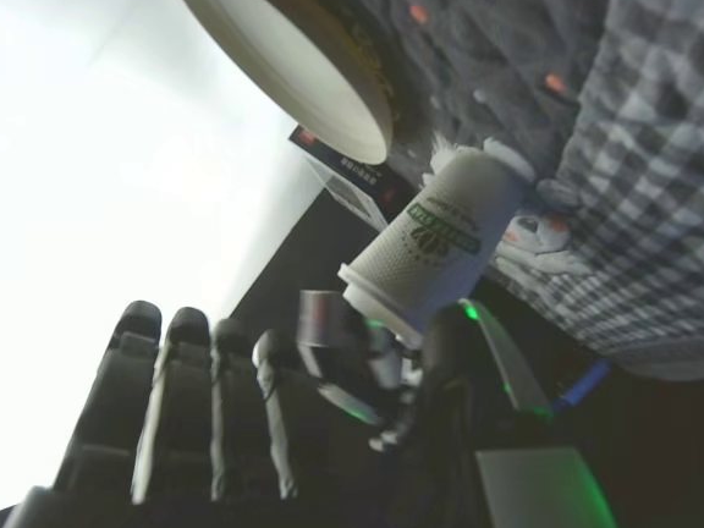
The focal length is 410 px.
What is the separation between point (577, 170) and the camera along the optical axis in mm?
202

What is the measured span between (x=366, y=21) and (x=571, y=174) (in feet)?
0.458

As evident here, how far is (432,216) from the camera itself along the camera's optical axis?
24.7 cm

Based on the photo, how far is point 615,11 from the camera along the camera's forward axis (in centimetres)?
12.9

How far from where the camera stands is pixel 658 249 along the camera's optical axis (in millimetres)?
200

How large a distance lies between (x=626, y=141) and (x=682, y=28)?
52 millimetres

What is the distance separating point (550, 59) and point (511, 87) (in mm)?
29

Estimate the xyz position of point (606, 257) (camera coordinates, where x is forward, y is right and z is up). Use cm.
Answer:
(24.3, 15.2, 0.4)

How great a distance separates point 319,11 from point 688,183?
0.696 ft

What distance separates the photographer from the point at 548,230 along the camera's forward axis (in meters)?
0.273

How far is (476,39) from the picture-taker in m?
0.184

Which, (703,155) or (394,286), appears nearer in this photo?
(703,155)

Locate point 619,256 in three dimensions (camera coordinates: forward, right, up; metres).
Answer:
(0.230, 0.152, 0.004)

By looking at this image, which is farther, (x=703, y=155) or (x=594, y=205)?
(x=594, y=205)

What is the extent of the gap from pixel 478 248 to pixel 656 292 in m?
0.104

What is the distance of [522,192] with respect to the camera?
0.846ft

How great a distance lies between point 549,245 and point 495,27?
0.546ft

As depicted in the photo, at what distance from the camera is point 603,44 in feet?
0.459

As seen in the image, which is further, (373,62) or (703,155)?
(373,62)

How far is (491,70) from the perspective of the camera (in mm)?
191

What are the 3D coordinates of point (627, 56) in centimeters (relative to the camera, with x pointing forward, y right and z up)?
(13.7, 9.1, 6.9)
